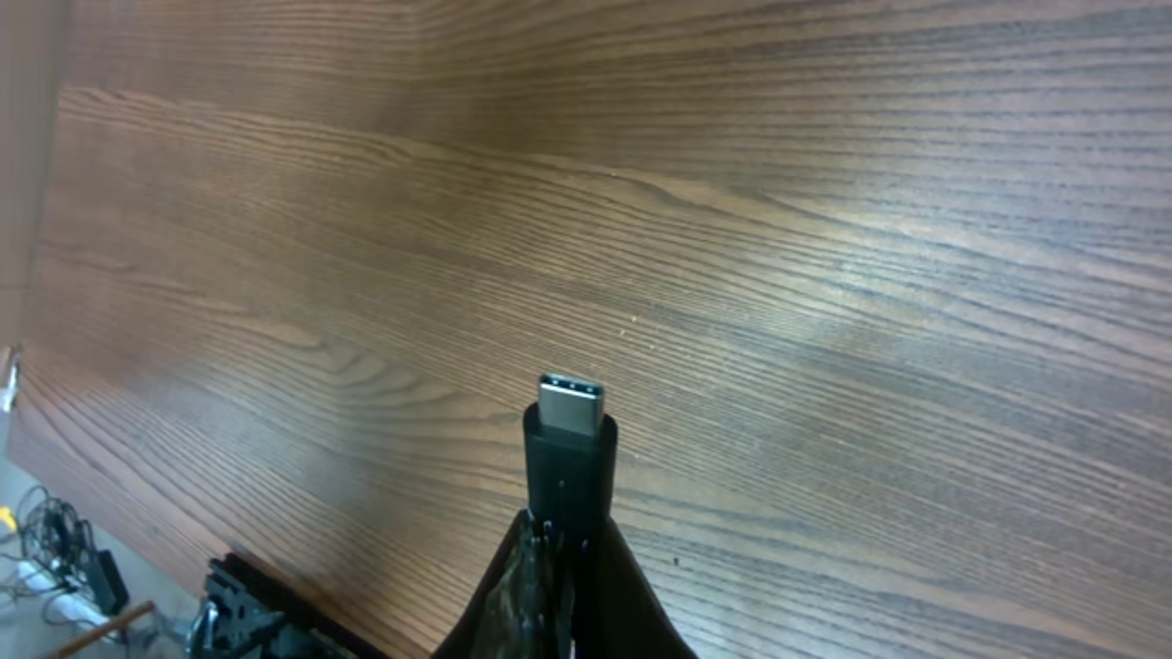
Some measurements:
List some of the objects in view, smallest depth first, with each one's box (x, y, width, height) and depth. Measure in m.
- black power adapter: [84, 549, 44, 68], 2.010 m
- black cable bundle: [16, 485, 79, 104], 2.253 m

